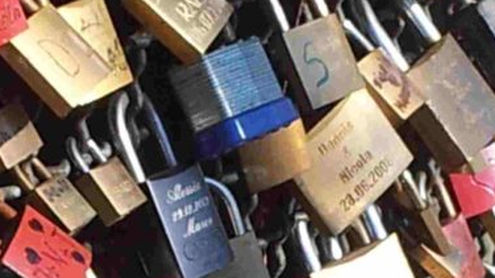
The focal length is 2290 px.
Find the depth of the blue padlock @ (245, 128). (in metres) 0.943
